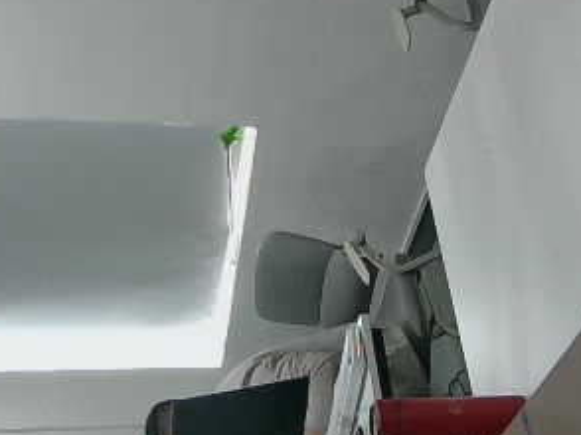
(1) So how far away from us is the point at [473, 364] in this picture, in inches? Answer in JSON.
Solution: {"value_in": 60}
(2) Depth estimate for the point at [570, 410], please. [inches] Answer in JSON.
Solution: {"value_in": 38}
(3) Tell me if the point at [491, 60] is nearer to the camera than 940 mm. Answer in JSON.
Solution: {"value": false}
